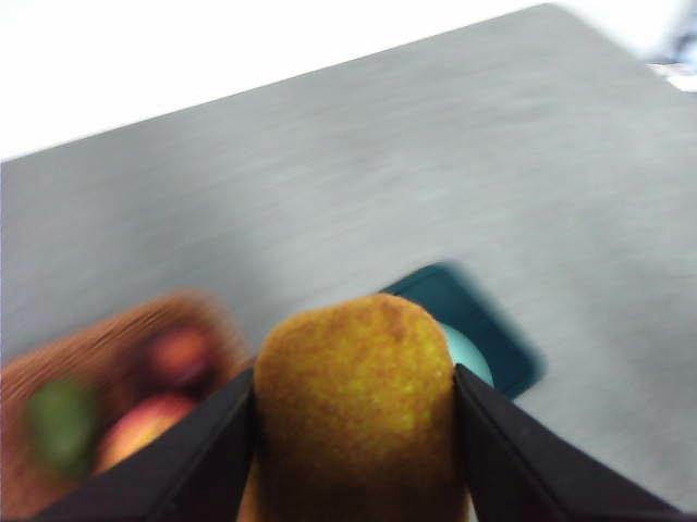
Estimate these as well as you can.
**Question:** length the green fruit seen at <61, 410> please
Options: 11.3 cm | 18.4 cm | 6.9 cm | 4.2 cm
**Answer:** 6.9 cm

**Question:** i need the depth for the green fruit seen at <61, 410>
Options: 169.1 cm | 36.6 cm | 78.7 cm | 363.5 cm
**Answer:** 36.6 cm

